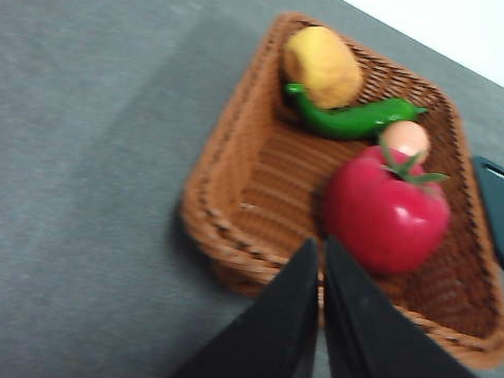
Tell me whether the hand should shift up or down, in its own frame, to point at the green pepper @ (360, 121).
Down
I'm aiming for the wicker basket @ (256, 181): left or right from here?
Left
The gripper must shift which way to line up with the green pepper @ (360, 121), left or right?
Right
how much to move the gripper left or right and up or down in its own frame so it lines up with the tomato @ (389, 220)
Right 4 centimeters / down 7 centimeters
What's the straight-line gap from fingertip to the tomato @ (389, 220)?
Approximately 16 centimeters
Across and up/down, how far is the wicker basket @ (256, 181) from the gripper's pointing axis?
Left 5 centimeters / down 7 centimeters
